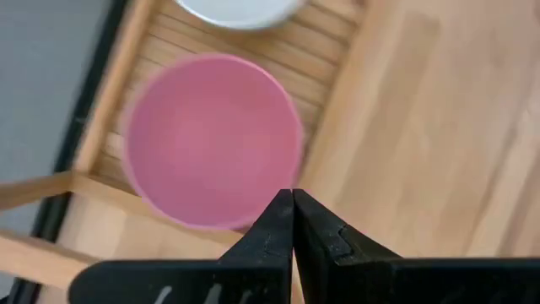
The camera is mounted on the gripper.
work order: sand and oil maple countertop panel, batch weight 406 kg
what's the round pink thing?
a bowl

depth of point column 47, row 105
In centimetres, please. No need to be exact.
101 cm

Point column 361, row 187 or point column 2, row 136, which one's closer?
Point column 361, row 187

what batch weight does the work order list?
406 kg

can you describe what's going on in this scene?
a black gripper is reaching in over a light wooden surface. a pink bowl sits on a slatted wooden rack, with part of a white round dish next to it. a grey area and a dark strip show along the left side.

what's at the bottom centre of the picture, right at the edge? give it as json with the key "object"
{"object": "black gripper"}

Checking: how far is the pink bowl near column 211, row 138 from my camera right now, in centimetres? No need to be exact.
27 cm

From where this photo was taken, how far away is point column 284, row 31, in centimetres? No need to be exact.
32 cm

